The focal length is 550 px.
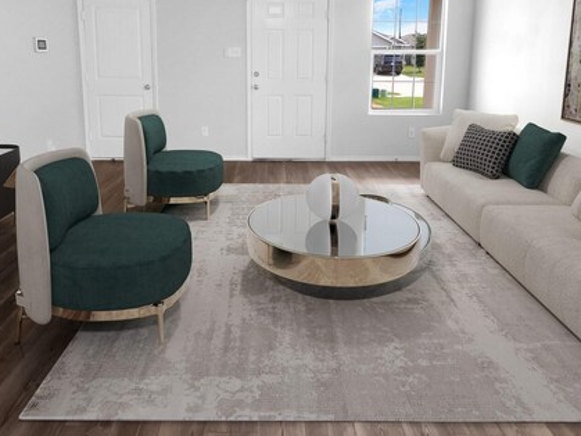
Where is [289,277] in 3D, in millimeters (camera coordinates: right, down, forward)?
(-11, 329, 3141)

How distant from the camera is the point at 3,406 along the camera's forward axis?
232 centimetres

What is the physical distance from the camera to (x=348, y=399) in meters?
2.41

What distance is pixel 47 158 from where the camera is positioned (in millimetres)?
2805

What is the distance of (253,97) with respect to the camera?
691cm

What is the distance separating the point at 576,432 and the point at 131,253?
2052 mm

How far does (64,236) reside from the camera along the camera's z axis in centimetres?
287

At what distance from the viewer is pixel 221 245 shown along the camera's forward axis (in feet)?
13.6

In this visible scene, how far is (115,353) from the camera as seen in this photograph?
8.90ft

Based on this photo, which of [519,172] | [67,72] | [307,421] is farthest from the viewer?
[67,72]

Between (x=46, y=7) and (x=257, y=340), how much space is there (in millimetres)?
4893

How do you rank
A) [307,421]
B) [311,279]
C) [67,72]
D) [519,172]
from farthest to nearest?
[67,72], [519,172], [311,279], [307,421]

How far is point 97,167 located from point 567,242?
5.32 meters

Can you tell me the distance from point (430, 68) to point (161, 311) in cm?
542

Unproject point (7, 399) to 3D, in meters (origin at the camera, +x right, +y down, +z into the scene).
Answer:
(-1.21, 0.77, 2.36)

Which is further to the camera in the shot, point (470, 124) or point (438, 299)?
point (470, 124)

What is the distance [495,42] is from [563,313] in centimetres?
403

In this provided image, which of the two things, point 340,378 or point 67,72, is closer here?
point 340,378

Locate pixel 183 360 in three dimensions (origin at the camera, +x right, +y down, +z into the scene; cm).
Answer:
(-51, 67, 266)

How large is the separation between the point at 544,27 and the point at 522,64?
0.54 meters

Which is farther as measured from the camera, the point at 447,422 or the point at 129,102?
the point at 129,102

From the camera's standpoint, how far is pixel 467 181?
4.57 metres

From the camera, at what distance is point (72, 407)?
2.31m
